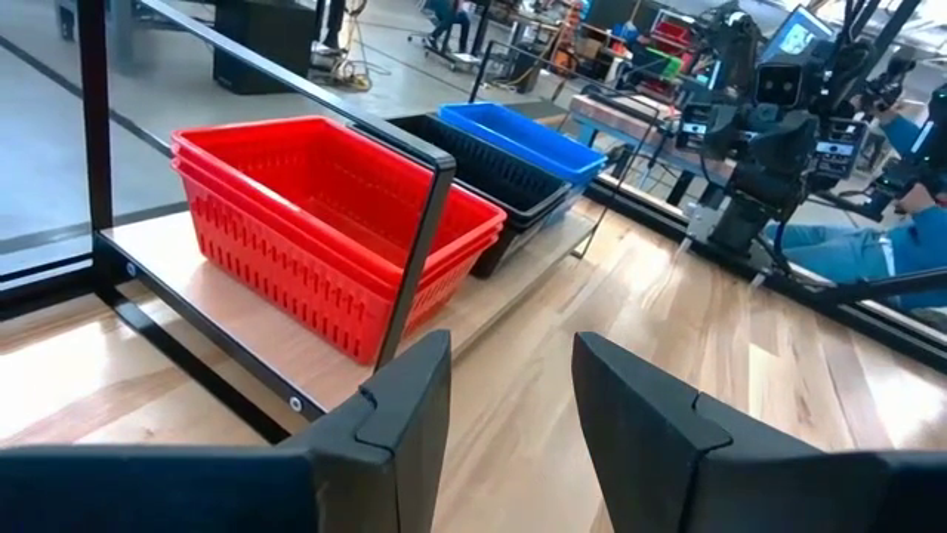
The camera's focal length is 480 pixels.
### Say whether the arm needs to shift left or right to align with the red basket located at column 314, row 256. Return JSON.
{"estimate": "left"}

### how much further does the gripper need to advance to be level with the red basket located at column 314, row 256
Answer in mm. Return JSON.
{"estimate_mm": 112}

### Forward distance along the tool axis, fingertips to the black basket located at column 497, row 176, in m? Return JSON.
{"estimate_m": 0.336}

